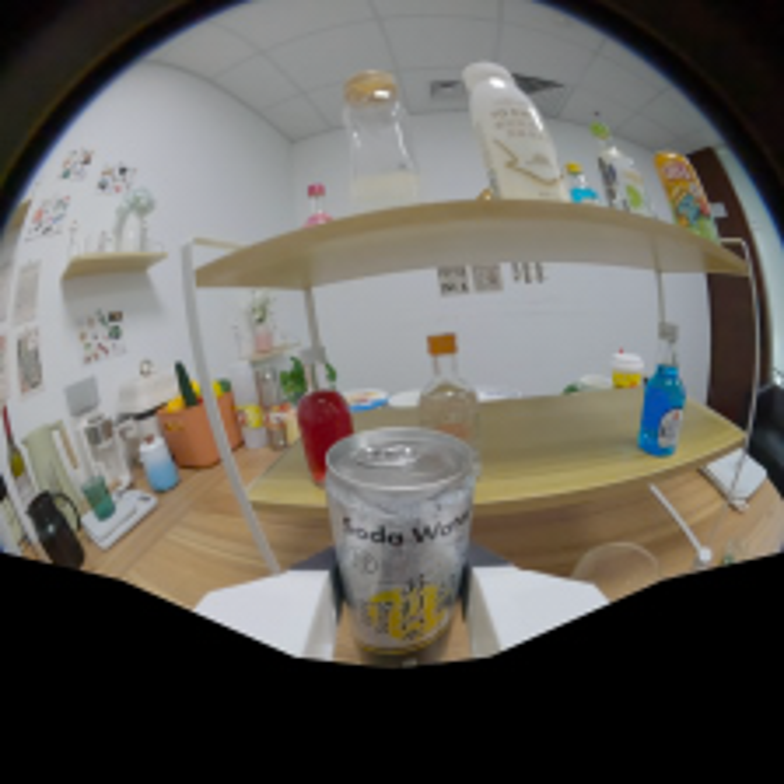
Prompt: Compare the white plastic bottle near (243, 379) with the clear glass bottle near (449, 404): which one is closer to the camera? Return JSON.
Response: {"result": "clear glass bottle"}

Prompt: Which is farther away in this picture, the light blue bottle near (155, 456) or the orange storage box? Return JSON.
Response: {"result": "orange storage box"}

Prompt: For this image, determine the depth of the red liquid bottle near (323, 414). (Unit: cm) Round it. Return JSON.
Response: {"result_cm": 20}

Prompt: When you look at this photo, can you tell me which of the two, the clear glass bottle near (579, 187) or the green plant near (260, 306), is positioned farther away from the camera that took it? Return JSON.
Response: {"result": "green plant"}

